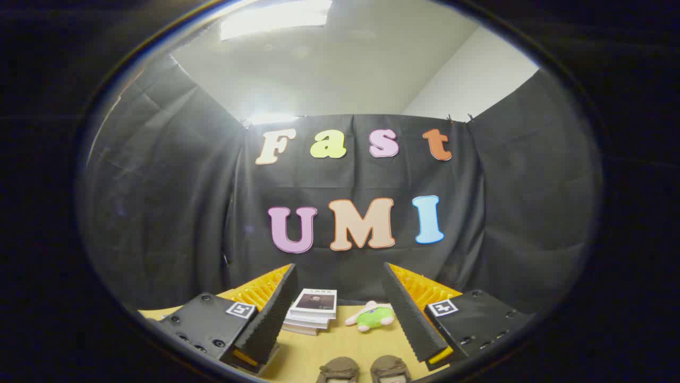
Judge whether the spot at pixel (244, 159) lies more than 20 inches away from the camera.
Yes
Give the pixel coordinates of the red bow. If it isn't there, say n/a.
n/a
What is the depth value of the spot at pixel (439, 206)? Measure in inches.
~37.9 inches
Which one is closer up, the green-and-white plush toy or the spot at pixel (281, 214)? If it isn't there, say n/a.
The green-and-white plush toy
